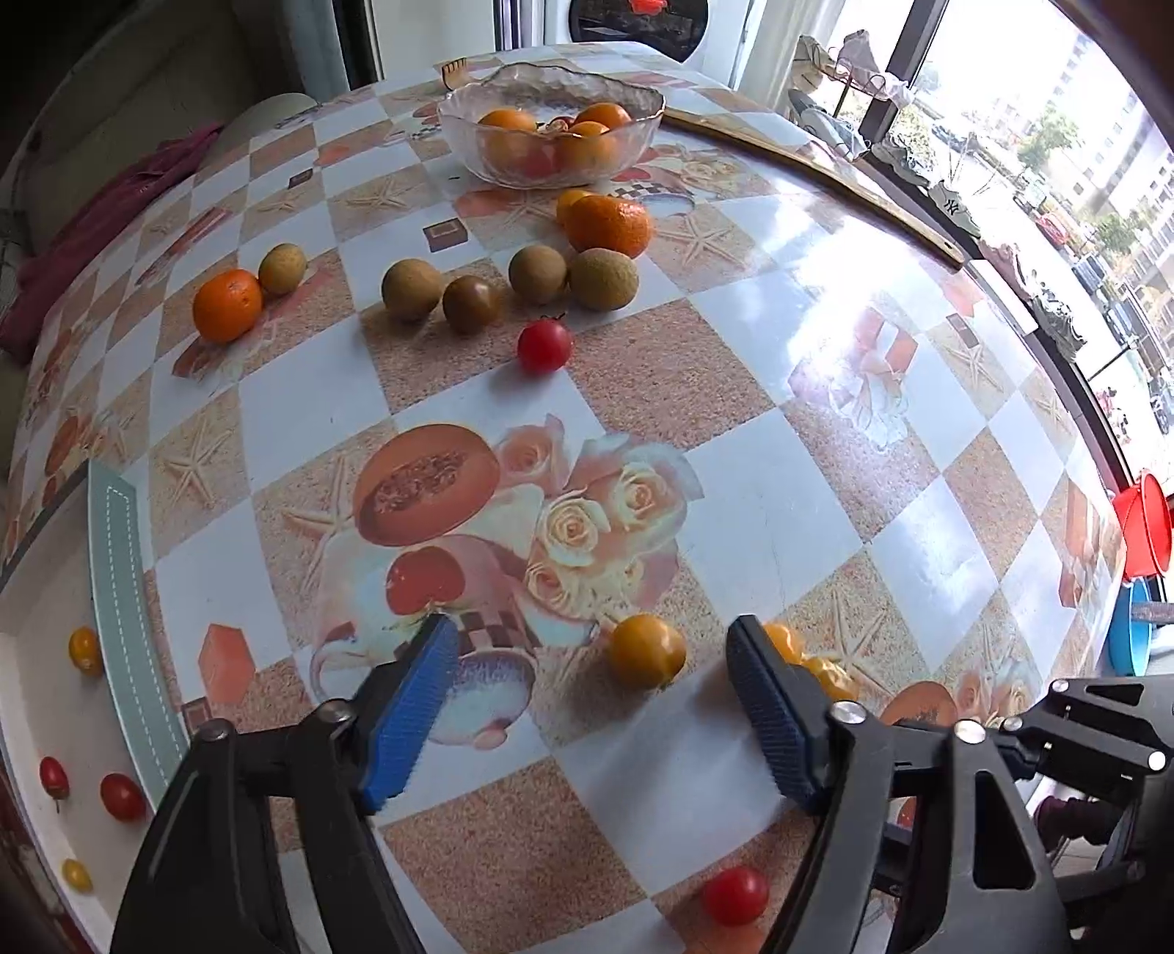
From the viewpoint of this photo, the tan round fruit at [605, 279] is six inches away.
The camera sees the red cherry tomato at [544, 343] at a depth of six inches.
